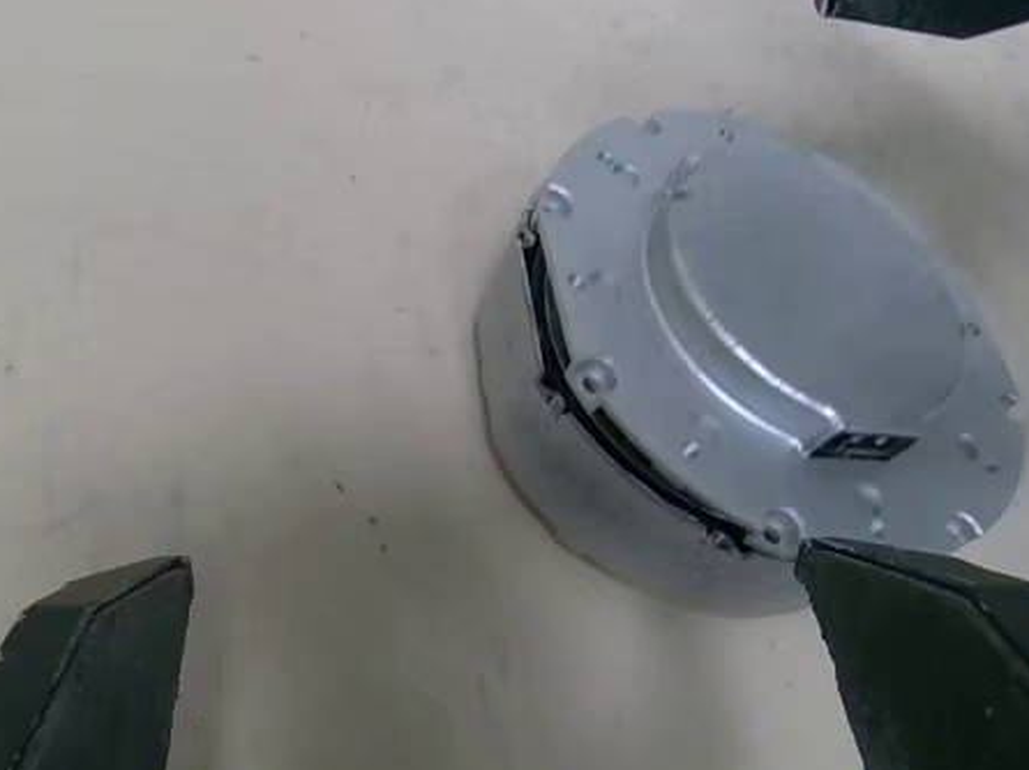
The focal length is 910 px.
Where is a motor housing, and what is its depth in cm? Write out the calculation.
Location: (577, 506)
Edges: (512, 242), (991, 529)
Size in the image = √((991 − 512)² + (529 − 242)²) = 558 px
Physical size ≈ 8.8 cm
Depth = focal length × physical size ÷ size in the image = 910 × 8.8 ÷ 558 = 14.4 cm
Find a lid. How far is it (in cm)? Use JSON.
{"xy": [785, 344], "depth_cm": 13.7}
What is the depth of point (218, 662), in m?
0.124
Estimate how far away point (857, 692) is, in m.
0.092
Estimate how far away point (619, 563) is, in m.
0.144
